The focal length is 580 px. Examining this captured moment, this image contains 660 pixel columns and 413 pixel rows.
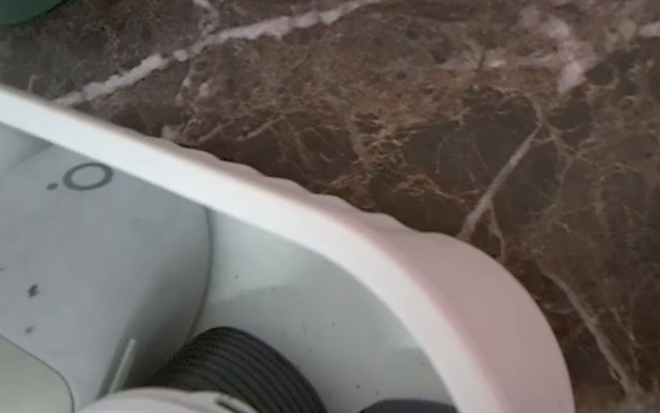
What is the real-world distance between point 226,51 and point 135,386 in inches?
3.82

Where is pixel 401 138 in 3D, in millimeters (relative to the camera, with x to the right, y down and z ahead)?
(21, -18, 168)

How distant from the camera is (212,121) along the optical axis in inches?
8.24

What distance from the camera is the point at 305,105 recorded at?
18.8cm

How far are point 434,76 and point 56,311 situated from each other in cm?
10.8

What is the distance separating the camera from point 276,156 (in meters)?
0.194

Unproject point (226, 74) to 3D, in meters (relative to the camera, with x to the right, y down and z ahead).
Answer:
(-0.031, -0.041, 0.206)

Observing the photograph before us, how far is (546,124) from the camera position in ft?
0.468

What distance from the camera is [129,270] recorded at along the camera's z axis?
174 millimetres

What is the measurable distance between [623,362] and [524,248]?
36mm

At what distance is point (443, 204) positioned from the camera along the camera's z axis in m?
0.160

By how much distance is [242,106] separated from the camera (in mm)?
202

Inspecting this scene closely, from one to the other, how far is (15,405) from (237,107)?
0.091m

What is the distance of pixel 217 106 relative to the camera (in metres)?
0.208

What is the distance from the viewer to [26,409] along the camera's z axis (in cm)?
16.7

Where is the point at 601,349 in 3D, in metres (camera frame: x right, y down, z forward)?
(0.067, 0.034, 0.134)
